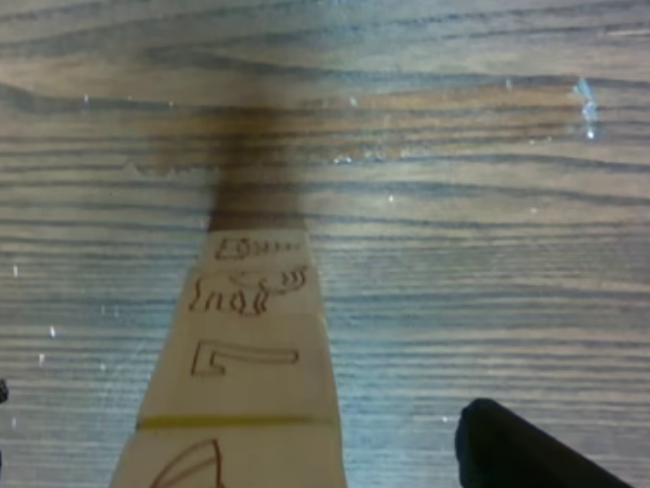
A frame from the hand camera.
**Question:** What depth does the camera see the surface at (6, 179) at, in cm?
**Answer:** 15.3 centimetres

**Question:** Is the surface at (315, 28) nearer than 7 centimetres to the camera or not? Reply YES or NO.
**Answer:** NO

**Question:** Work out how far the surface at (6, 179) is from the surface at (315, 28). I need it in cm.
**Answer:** 9.9 centimetres

